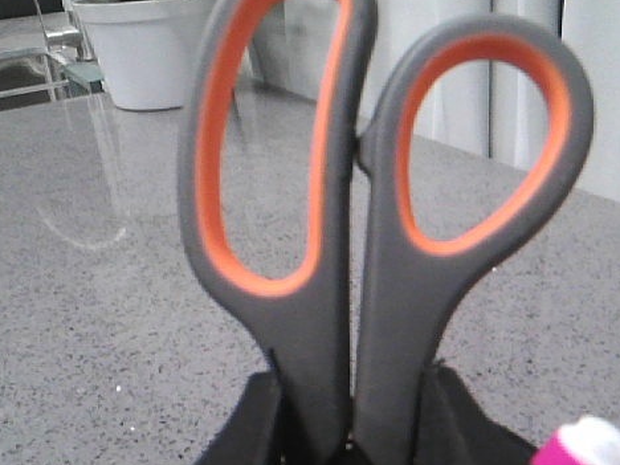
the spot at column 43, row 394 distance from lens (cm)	32.7
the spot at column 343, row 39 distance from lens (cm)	11.9
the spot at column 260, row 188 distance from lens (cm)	55.8
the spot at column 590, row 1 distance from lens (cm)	43.5
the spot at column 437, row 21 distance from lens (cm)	57.7
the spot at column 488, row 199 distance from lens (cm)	48.9
